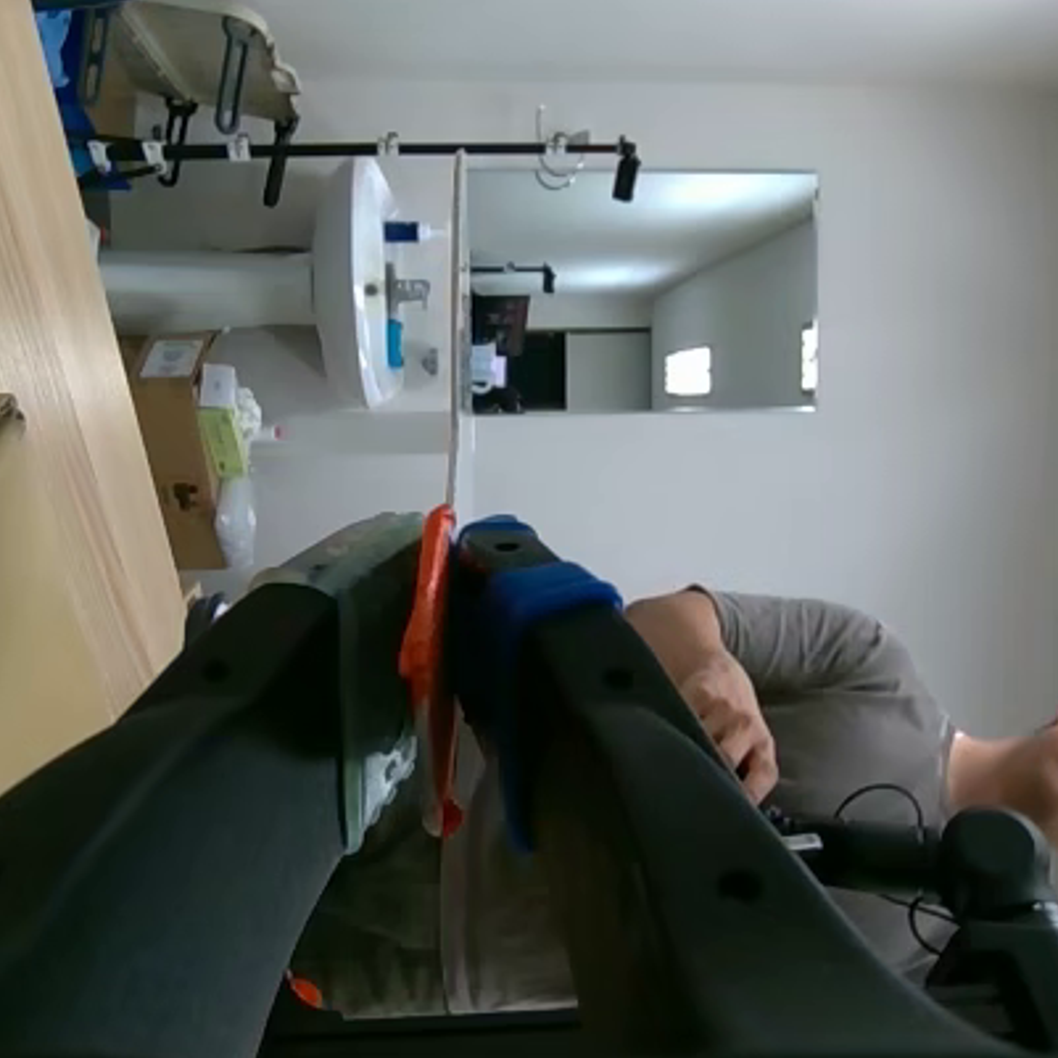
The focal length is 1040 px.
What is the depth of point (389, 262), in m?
2.35
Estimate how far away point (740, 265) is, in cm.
261.5
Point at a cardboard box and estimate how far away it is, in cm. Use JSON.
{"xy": [186, 391], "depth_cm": 195.2}
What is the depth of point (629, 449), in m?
2.49
